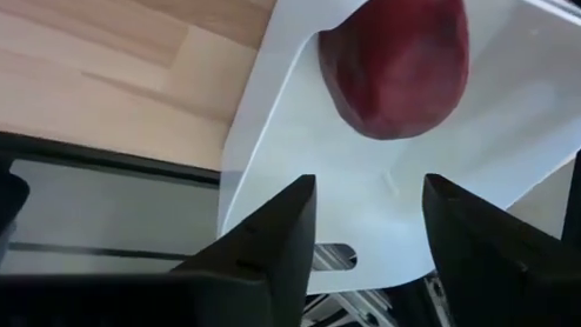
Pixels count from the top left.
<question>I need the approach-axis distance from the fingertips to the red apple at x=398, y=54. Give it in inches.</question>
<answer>1.9 in in the pointing direction.</answer>
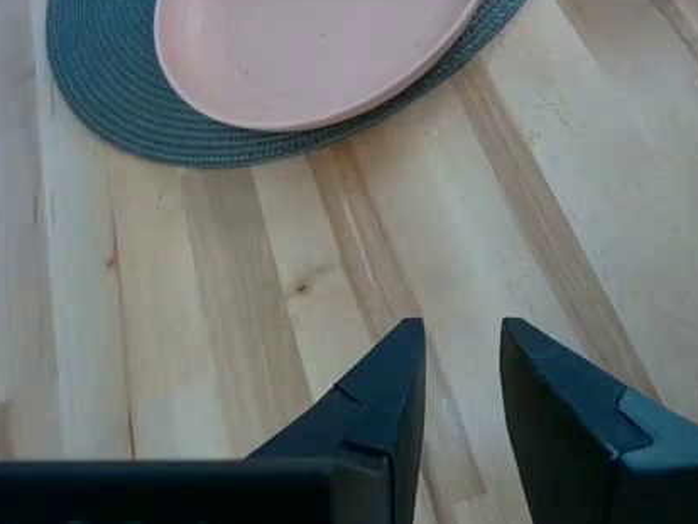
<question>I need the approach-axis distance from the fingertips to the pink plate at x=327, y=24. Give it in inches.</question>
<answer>8.5 in in the pointing direction.</answer>
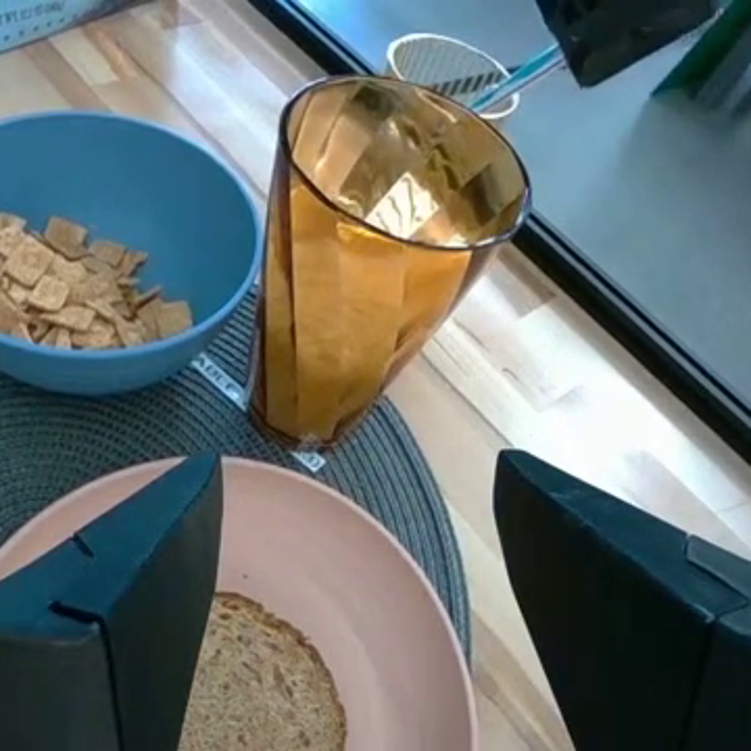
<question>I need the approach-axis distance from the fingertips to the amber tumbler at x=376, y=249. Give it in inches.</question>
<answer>4.6 in in the pointing direction.</answer>
